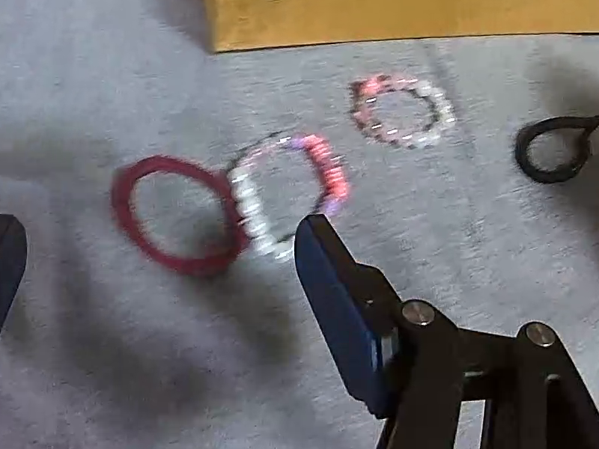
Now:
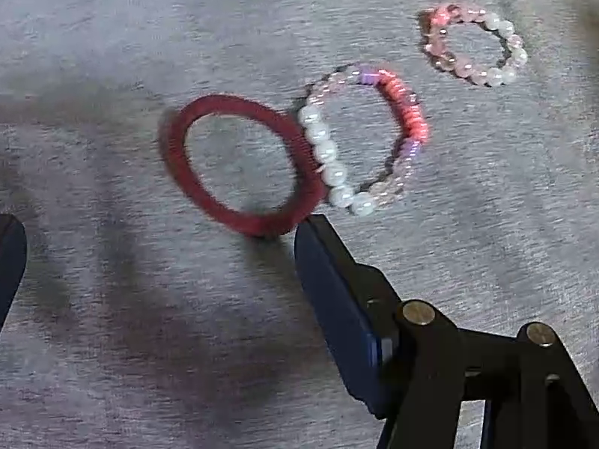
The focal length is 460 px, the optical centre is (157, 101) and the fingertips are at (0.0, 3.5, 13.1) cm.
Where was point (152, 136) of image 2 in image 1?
[106, 188]
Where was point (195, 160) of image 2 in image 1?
[139, 210]
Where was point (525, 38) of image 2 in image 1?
[456, 102]
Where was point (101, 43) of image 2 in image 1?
[70, 102]
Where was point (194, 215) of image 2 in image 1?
[138, 256]
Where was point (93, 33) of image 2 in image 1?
[65, 93]
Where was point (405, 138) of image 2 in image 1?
[326, 196]
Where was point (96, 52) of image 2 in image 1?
[65, 111]
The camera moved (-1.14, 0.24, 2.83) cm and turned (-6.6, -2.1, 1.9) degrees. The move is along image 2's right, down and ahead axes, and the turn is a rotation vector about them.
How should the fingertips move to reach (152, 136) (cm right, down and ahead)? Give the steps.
Same point in image 1: (106, 188)
Lens distortion: small
With the camera's turn undone = (106, 188) rotated by (6.6, 2.1, -1.9) degrees = (126, 135)
Disparity in x = 126 - 152 = -26 px
Pixels from centre = 126 - 157 = -31 px
Depth = (focal length * move right - pixels from centre * move ahead) / disparity = (460 * (-1.14) - (-31) * 2.83) / (-26) = (-524.4 - (-87.73)) / (-26) = -436.67 / (-26) = 16.8 cm
Right of the camera = (x - centre x) * depth / focal length = (152 - 157) * 16.8 / 460 = -0.2 cm
Down from the camera = (y - centre y) * depth / focal length = (136 - 101) * 16.8 / 460 = 1.3 cm
From the fingertips = (right, down, depth) - fingertips = (-0.2, 1.3, 16.8) - (0.0, 3.5, 13.1) = (-0.2, -2.2, 3.7) cm
Would closing now pinch that exact spot? no
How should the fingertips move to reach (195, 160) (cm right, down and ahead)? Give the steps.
Same point in image 1: (139, 210)
Lens distortion: small
With the camera's turn undone = (139, 210) rotated by (6.6, 2.1, -1.9) degrees = (159, 155)
Disparity in x = 159 - 195 = -36 px
Pixels from centre = 159 - 157 = 2 px
Depth = (focal length * move right - pixels from centre * move ahead) / disparity = (460 * (-1.14) - 2 * 2.83) / (-36) = (-524.4 - 5.66) / (-36) = -530.06 / (-36) = 14.7 cm
Right of the camera = (x - centre x) * depth / focal length = (195 - 157) * 14.7 / 460 = 1.2 cm
Down from the camera = (y - centre y) * depth / focal length = (160 - 101) * 14.7 / 460 = 1.9 cm
From the fingertips = (right, down, depth) - fingertips = (1.2, 1.9, 14.7) - (0.0, 3.5, 13.1) = (1.2, -1.6, 1.6) cm
Would closing now pinch that exact spot? no
